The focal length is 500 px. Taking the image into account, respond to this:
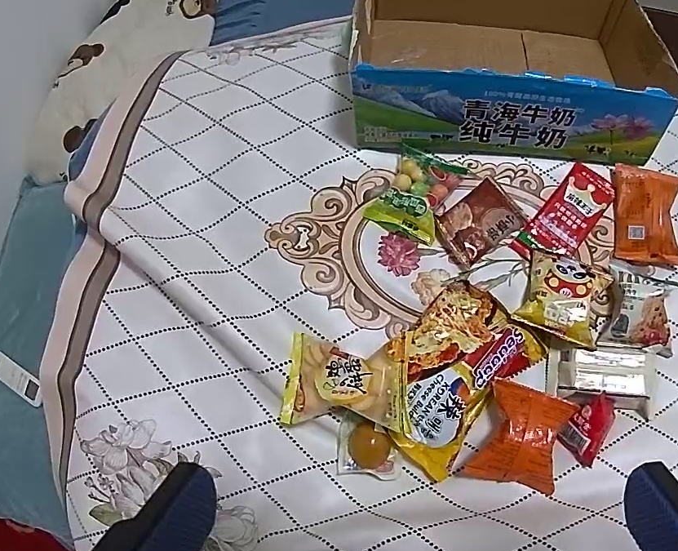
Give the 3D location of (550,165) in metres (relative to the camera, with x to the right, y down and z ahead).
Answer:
(0.183, -0.100, 0.406)

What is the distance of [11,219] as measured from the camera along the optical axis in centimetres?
91.1

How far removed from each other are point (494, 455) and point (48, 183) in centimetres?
99.0

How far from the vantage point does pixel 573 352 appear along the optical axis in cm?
34.3

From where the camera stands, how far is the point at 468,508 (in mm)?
313

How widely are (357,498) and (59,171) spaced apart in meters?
0.928

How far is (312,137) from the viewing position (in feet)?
1.447

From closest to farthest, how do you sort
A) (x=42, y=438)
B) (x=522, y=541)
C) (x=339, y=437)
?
(x=522, y=541)
(x=339, y=437)
(x=42, y=438)

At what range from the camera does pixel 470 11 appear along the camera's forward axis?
0.515 m

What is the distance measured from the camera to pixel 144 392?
36.9 cm

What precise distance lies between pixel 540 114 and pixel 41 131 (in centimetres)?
101.9

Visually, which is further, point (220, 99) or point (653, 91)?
point (220, 99)

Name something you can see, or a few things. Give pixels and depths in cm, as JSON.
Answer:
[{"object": "snack packets", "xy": [480, 329], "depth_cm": 36.2}, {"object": "bed", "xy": [219, 337], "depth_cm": 38.3}, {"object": "box", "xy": [512, 117], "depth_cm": 37.0}]

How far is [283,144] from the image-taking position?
0.442 m

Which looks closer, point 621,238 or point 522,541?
point 522,541

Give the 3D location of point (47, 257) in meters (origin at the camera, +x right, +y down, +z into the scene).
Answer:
(-0.532, -0.042, 0.799)

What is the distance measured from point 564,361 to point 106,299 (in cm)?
37.8

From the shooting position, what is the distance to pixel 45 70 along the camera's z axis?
38.82 inches
